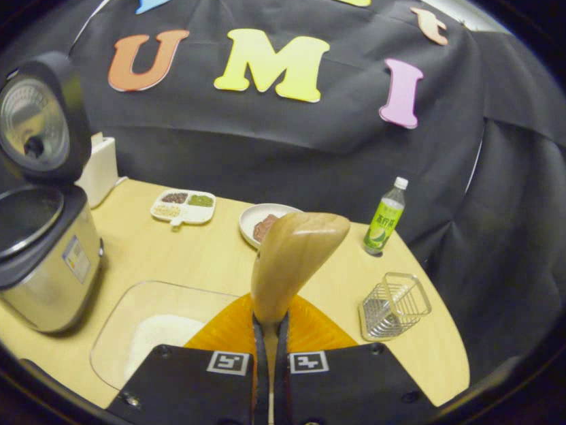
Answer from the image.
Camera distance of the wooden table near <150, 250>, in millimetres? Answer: 381 millimetres
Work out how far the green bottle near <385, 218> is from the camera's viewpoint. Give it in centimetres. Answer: 49 centimetres
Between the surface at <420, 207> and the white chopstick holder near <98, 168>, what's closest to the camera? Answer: The white chopstick holder near <98, 168>
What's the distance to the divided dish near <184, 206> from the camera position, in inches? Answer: 21 inches
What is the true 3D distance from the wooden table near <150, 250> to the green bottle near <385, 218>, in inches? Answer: 21 inches
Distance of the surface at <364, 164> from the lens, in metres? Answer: 0.75 metres
